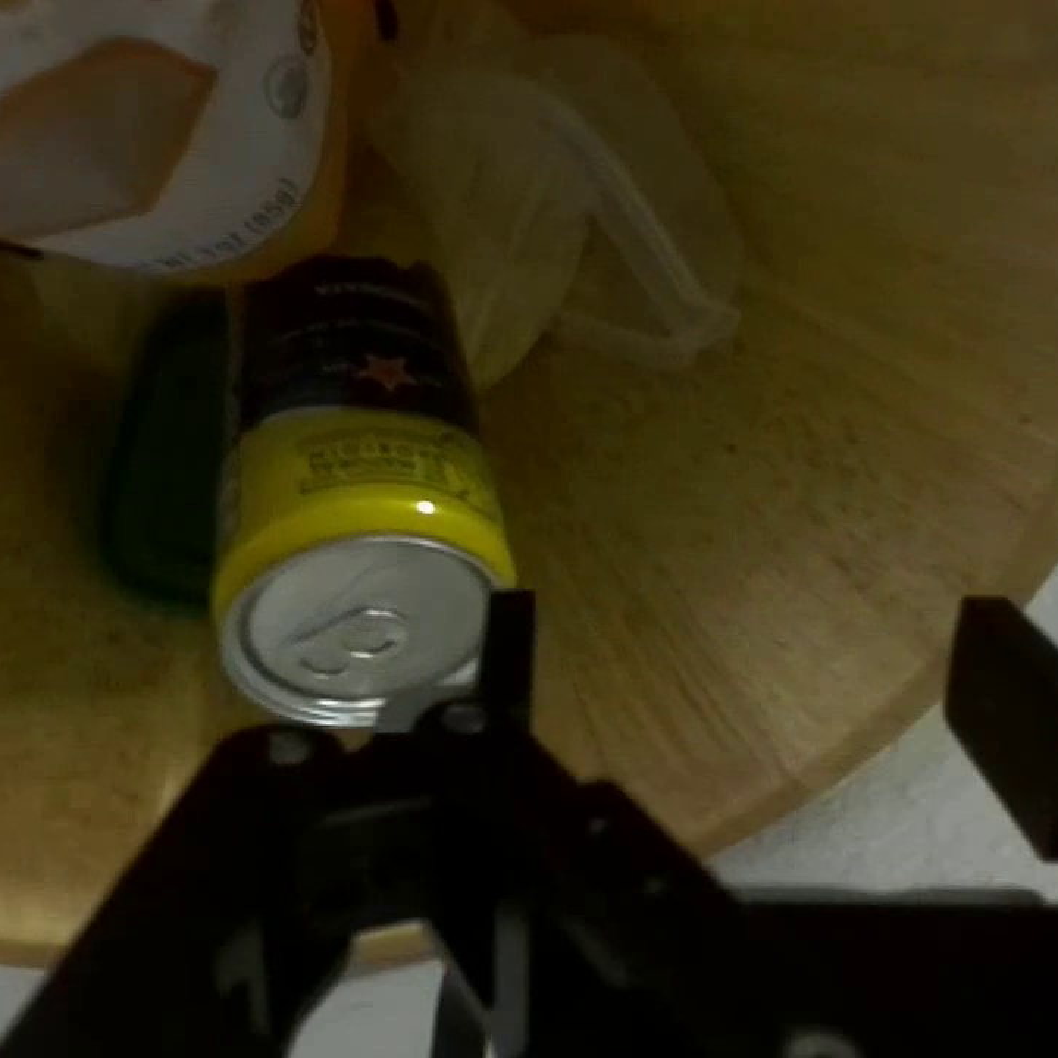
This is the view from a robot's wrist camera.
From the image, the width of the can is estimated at 0.053 meters.
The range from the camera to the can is 0.190 meters.
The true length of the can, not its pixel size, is 0.101 meters.
